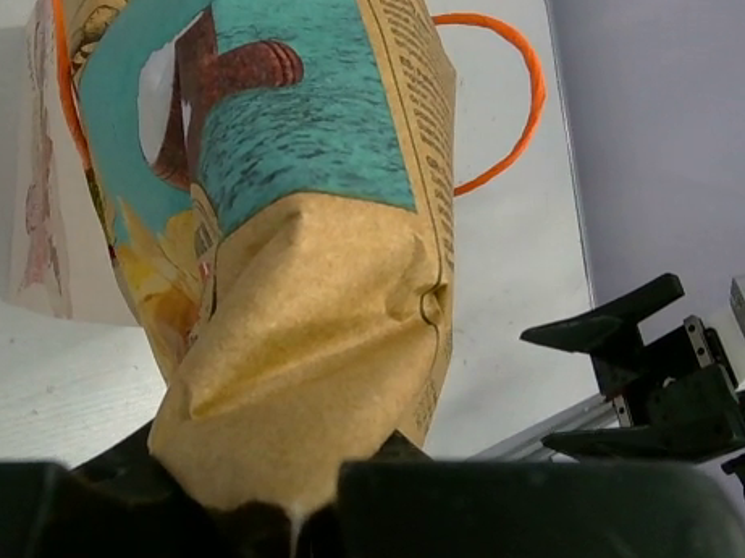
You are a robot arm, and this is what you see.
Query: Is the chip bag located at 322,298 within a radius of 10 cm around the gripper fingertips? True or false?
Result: True
